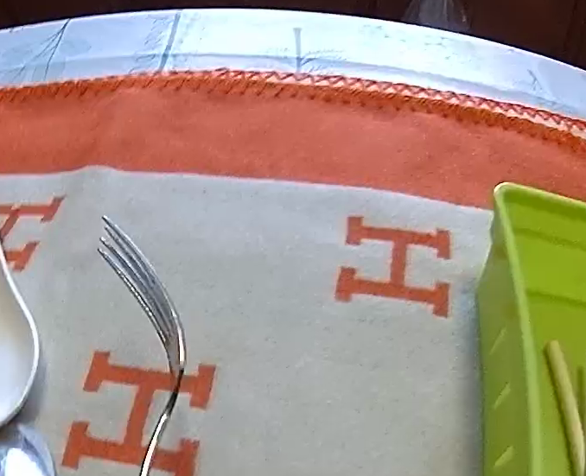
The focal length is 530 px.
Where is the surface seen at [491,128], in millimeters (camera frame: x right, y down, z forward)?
(114, -66, 283)

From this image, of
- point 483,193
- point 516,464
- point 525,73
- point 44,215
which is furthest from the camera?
point 525,73

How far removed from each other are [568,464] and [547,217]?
3.38 inches

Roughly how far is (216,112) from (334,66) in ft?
0.293

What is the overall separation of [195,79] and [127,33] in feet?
0.346

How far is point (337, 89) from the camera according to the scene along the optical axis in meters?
0.292

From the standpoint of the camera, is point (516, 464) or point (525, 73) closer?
point (516, 464)

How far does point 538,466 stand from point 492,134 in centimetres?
20.6

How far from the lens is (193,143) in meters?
0.258

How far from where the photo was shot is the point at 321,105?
284 millimetres

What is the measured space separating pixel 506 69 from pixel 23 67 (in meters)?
0.335

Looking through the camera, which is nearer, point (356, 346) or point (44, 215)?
point (356, 346)

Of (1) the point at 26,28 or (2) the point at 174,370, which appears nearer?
(2) the point at 174,370

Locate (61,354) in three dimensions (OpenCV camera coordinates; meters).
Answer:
(-0.085, 0.042, 0.177)

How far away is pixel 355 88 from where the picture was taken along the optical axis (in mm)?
293

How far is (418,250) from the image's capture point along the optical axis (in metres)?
0.219

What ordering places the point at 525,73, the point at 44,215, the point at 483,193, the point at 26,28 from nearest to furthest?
the point at 44,215 < the point at 483,193 < the point at 525,73 < the point at 26,28

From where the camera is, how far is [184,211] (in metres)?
0.227

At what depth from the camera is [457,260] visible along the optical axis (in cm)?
21.7

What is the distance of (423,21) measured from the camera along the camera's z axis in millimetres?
746

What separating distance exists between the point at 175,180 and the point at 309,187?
0.199ft

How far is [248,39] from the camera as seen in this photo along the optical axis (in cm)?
34.4

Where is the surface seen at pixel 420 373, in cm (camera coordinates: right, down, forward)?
(4.7, 4.5, 18.1)
